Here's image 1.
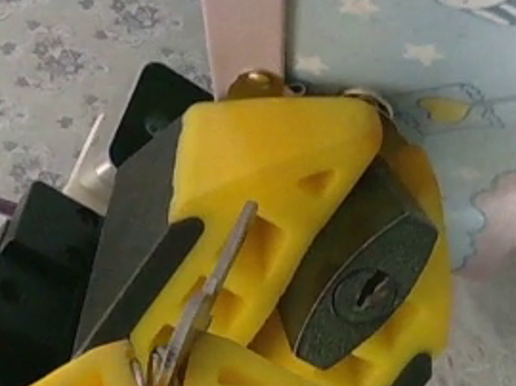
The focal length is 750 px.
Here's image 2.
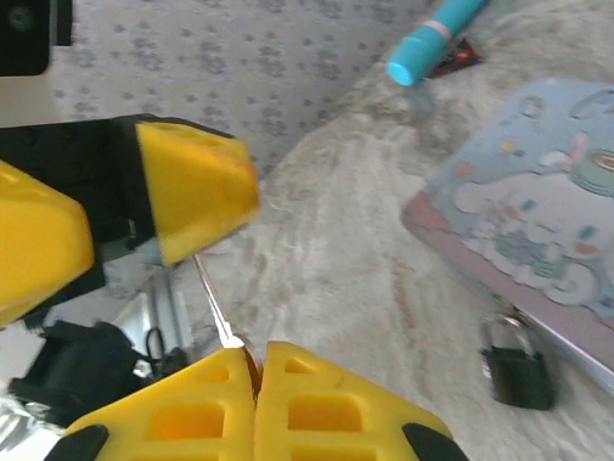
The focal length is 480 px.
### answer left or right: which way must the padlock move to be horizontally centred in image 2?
left

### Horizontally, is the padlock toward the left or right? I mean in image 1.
right

